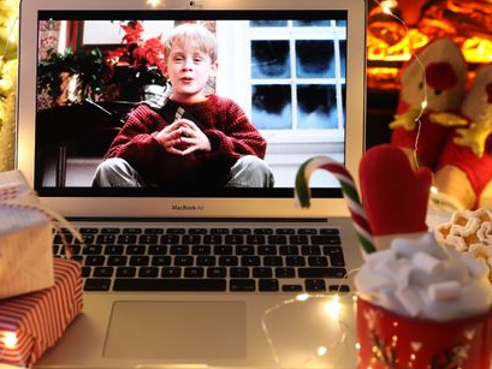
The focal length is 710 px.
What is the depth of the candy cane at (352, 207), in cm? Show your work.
Edges: (294, 190), (376, 249)
Real size across the view: about 7.2 cm
Size in pixels = sqrt((376 - 294)^2 + (249 - 190)^2) = 101 px
Depth = focal length * real size / size in pixels = 710 * 7.2 / 101 = 50.6 cm
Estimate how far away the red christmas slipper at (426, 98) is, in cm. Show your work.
Edges: (447, 37), (409, 149)
Real size across the view: about 28.0 cm
Size in pixels = sqrt((447 - 409)^2 + (149 - 37)^2) = 118 px
Depth = focal length * real size / size in pixels = 710 * 28.0 / 118 = 168.5 cm
